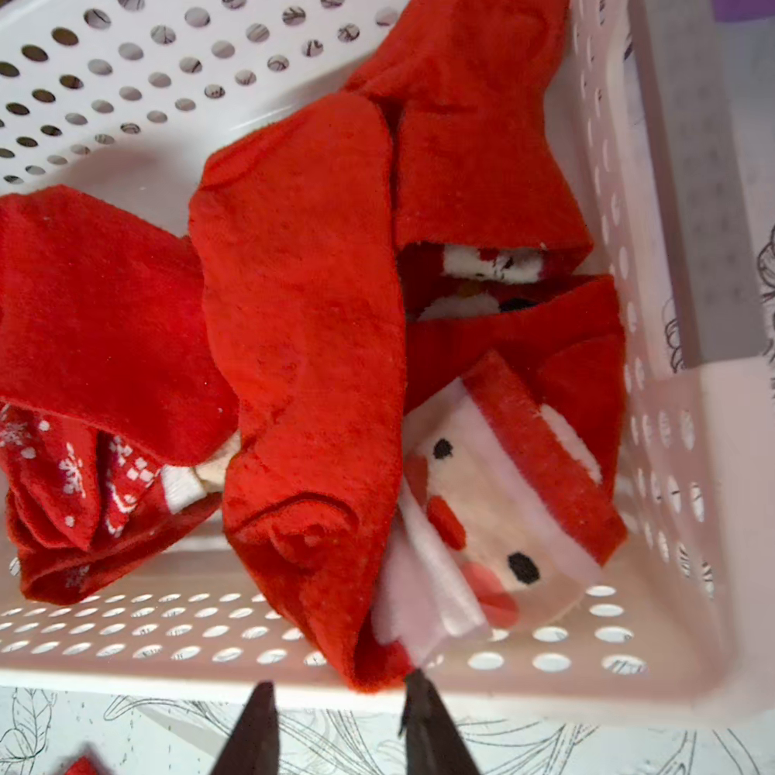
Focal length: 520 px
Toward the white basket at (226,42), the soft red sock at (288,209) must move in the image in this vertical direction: up.
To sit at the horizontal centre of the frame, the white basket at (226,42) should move right.
